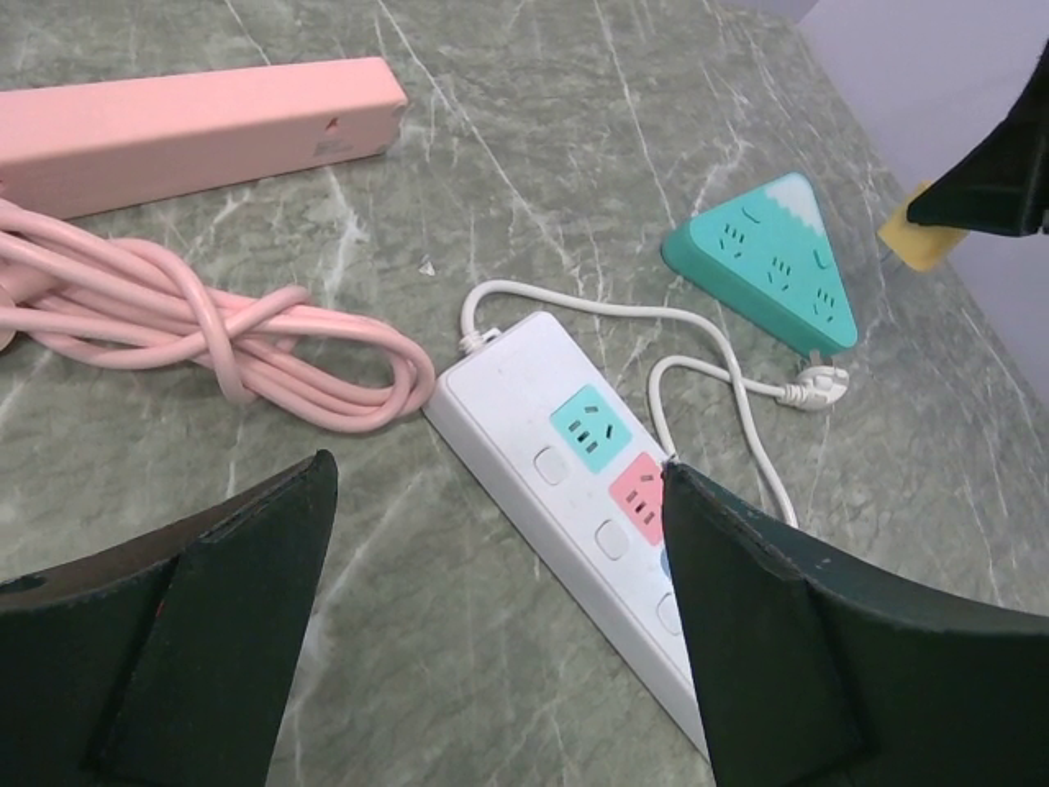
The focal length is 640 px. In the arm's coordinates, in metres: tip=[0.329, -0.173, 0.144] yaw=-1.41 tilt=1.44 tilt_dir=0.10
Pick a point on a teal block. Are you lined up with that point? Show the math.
Teal block: at (759, 253)
Going straight down, the gripper lands at: (354, 594)
Gap right in the image ≈ 0.223 m
Gap up in the image ≈ 0.242 m
Image right, in the arm's axes = (cos(yaw), sin(yaw)) = (cos(-1.41), sin(-1.41)) = (0.160, -0.987)
Image up, in the arm's axes = (-sin(yaw), cos(yaw)) = (0.987, 0.160)
Move = gap right × image right + gap up × image up = 0.223 × (0.160, -0.987) + 0.242 × (0.987, 0.160) = (0.275, -0.181) m
Target = tip + move = (0.329, -0.173) + (0.275, -0.181) = (0.604, -0.354) m
Length of the move = √(0.275² + (-0.181)²) = 0.329 m
Lined up (within 0.02 m)? 0.329 ≥ 0.02, so no
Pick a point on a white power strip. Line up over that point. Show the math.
White power strip: at (526, 410)
Going straight down, the gripper lands at: (354, 594)
Gap right in the image ≈ 0.057 m
Gap up in the image ≈ 0.082 m
Image right, in the arm's axes = (cos(yaw), sin(yaw)) = (cos(-1.41), sin(-1.41)) = (0.160, -0.987)
Image up, in the arm's axes = (-sin(yaw), cos(yaw)) = (0.987, 0.160)
Move = gap right × image right + gap up × image up = 0.057 × (0.160, -0.987) + 0.082 × (0.987, 0.160) = (0.090, -0.043) m
Target = tip + move = (0.329, -0.173) + (0.090, -0.043) = (0.419, -0.216) m
Length of the move = √(0.090² + (-0.043)²) = 0.100 m
Lined up before the move (within 0.02 m)? 0.100 ≥ 0.02, so no
